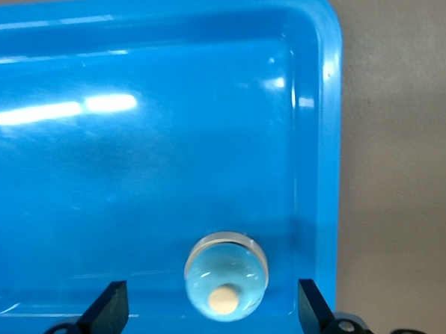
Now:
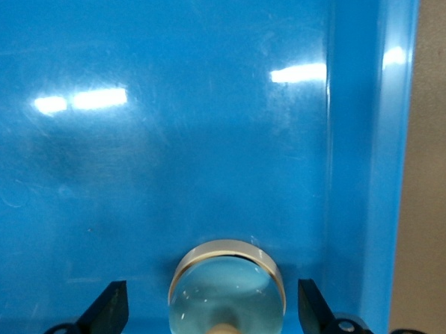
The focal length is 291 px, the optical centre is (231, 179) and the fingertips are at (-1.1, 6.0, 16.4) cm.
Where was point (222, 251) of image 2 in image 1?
[223, 239]
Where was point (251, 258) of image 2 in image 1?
[243, 243]
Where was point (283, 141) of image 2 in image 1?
[264, 145]
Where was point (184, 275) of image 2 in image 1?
[196, 256]
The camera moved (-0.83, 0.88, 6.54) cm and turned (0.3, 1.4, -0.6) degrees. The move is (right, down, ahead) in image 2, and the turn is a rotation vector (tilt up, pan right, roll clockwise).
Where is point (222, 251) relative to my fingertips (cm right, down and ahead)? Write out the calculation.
Match in image 1: (223, 239)
Lens distortion: small
Corrected for the turn = (223, 239) rotated by (-0.3, -1.4, 0.6) degrees = (215, 241)
Shift in y = 241 − 251 = -10 px
Pixels from centre = 241 − 179 = 62 px
Depth = (focal length × move down − pixels from centre × move ahead) / shift = (291 × 0.88 − 62 × 6.54) / (-10) = (256.08 − 405.48) / (-10) = -149.4 / (-10) = 14.9 cm
Right of the camera = (x − centre x) × depth / focal length = (222 − 231) × 14.9 / 291 = -0.5 cm
Down from the camera = (y − centre y) × depth / focal length = (251 − 179) × 14.9 / 291 = 3.7 cm
From the fingertips = (right, down, depth) − fingertips = (-0.5, 3.7, 14.9) − (-1.1, 6.0, 16.4) = (0.6, -2.3, -1.5) cm
Between the fingers? no
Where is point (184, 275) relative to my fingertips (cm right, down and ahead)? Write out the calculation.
Match in image 1: (196, 256)
Lens distortion: small
Corrected for the turn = (196, 256) rotated by (-0.3, -1.4, 0.6) degrees = (188, 257)
Shift in y = 257 − 275 = -18 px
Pixels from centre = 257 − 179 = 78 px
Depth = (focal length × move down − pixels from centre × move ahead) / shift = (291 × 0.88 − 78 × 6.54) / (-18) = (256.08 − 510.12) / (-18) = -254.04 / (-18) = 14.1 cm
Right of the camera = (x − centre x) × depth / focal length = (184 − 231) × 14.1 / 291 = -2.3 cm
Down from the camera = (y − centre y) × depth / focal length = (275 − 179) × 14.1 / 291 = 4.7 cm
From the fingertips = (right, down, depth) − fingertips = (-2.3, 4.7, 14.1) − (-1.1, 6.0, 16.4) = (-1.2, -1.3, -2.3) cm
Between the fingers? maybe
